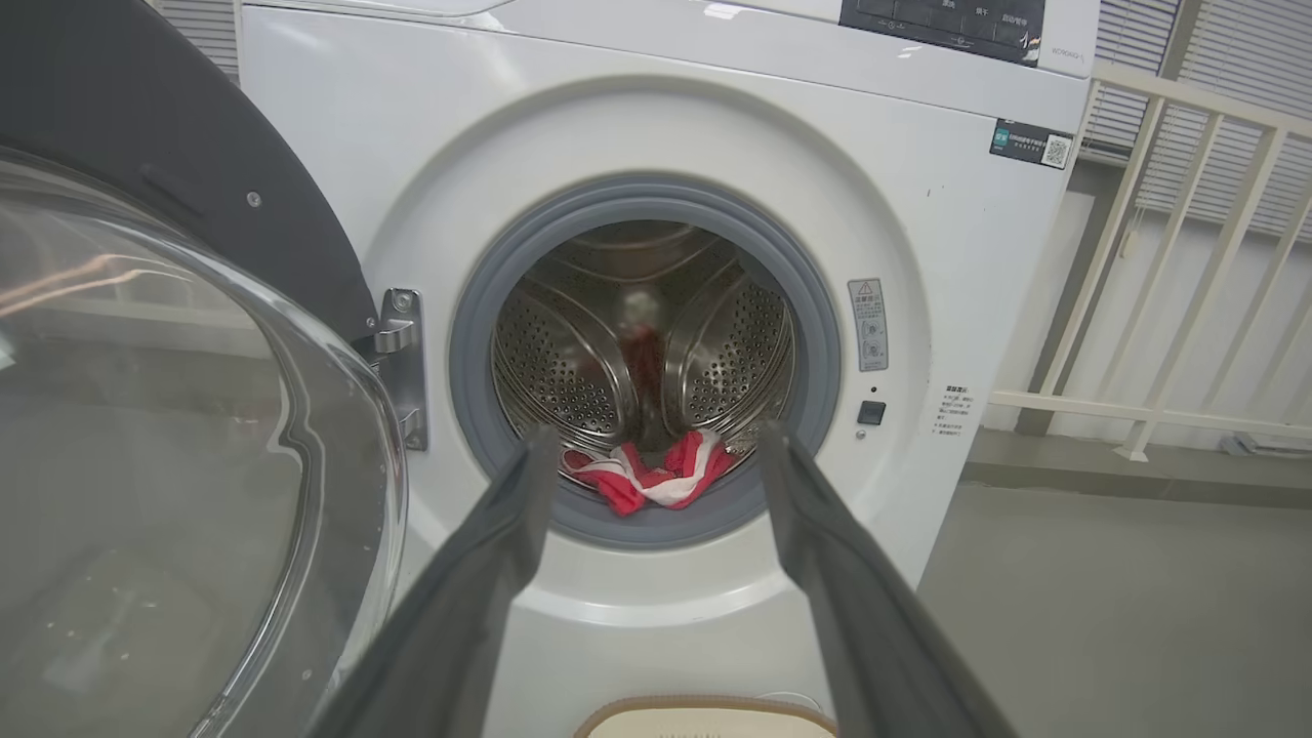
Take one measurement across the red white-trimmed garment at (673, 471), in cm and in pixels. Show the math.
Actual span: about 16.1 cm
Endpoints: (588, 483), (733, 463)
Span in the image = sqrt((733 - 588)^2 + (483 - 463)^2) = 146 px
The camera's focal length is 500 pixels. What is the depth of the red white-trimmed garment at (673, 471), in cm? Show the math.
Depth = focal length * actual span / span in the image = 500 * 16.1 / 146 = 55.1 cm
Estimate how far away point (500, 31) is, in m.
0.330
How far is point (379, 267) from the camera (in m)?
0.386
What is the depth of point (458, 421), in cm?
44.1
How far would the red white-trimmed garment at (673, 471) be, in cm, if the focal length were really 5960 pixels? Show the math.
Depth = focal length * actual span / span in the image = 5960 * 16.1 / 146 = 657.2 cm
